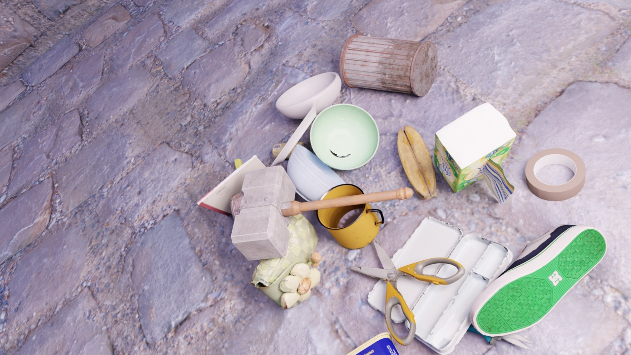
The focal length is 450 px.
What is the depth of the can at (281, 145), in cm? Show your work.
Edge pixels: (271, 149), (306, 146)
Actual span ≈ 8.4 cm
Span in pixels = √((306 - 271)² + (149 - 146)²) = 35 px
Distance from the camera = focal length × actual span / span in pixels = 450 × 8.4 / 35 = 108.0 cm
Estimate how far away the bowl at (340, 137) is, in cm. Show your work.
Edge pixels: (309, 137), (379, 137)
Actual span ≈ 15.5 cm
Span in pixels = 379 - 309 = 70 px
Distance from the camera = focal length × actual span / span in pixels = 450 × 15.5 / 70 = 99.6 cm
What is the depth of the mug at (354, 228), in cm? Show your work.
Edge pixels: (327, 191), (372, 240)
Actual span ≈ 13.0 cm
Span in pixels = √((372 - 327)² + (240 - 191)²) = 67 px
Distance from the camera = focal length × actual span / span in pixels = 450 × 13.0 / 67 = 87.3 cm
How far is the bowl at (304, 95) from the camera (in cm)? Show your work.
Edge pixels: (277, 110), (341, 79)
Actual span ≈ 17.7 cm
Span in pixels = √((341 - 277)² + (110 - 79)²) = 71 px
Distance from the camera = focal length × actual span / span in pixels = 450 × 17.7 / 71 = 112.2 cm
